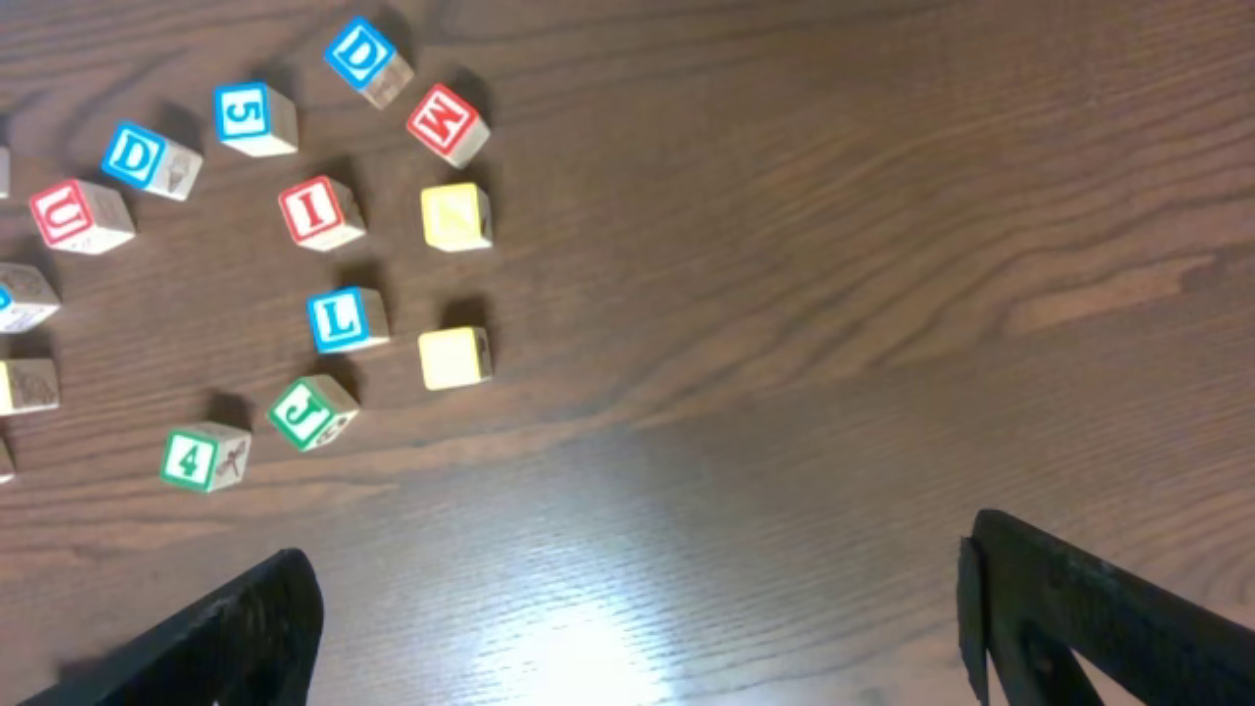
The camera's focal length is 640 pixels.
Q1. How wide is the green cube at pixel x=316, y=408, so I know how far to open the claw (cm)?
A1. Approximately 3.8 centimeters.

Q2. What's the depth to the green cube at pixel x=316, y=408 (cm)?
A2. Approximately 35.0 centimeters.

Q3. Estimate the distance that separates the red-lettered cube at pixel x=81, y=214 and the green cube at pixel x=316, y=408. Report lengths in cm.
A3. Approximately 17.3 centimeters.

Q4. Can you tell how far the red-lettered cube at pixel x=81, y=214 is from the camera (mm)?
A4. Approximately 353 millimeters.

